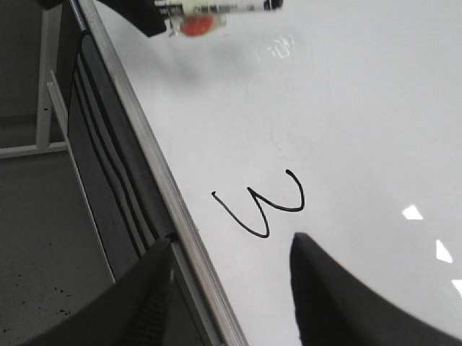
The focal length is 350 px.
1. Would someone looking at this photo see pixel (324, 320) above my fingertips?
No.
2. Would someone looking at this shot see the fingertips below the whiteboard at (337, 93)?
Yes.
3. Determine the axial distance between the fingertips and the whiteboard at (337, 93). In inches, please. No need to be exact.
Approximately 8 inches.
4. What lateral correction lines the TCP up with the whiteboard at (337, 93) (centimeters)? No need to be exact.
Just about 9 centimeters right.
